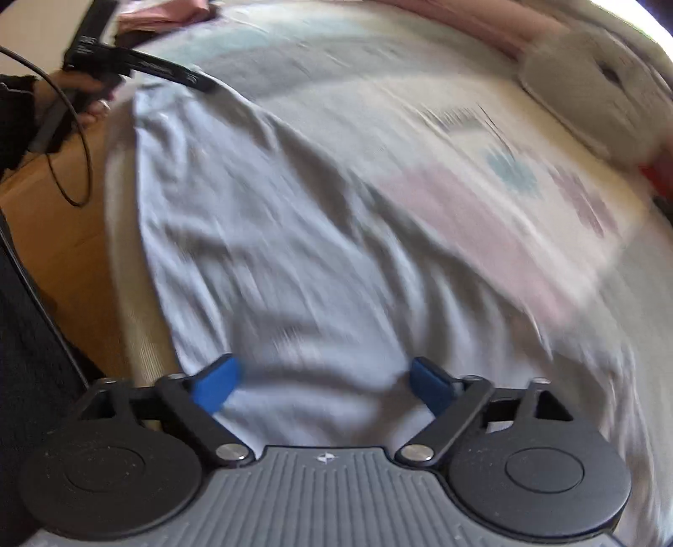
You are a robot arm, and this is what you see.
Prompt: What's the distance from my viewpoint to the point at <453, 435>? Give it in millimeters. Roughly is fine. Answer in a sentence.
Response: It's about 63 mm away.

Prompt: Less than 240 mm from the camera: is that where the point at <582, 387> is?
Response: Yes.

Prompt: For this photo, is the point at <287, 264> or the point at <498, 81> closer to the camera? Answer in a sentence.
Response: The point at <287, 264> is nearer the lens.

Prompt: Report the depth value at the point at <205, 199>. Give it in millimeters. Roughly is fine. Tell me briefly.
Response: About 208 mm.

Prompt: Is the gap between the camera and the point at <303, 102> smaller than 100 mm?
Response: No.

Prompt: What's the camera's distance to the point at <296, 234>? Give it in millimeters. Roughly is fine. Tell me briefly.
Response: About 193 mm.

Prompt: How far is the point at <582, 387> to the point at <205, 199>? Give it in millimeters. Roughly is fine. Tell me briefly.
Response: Close to 284 mm.

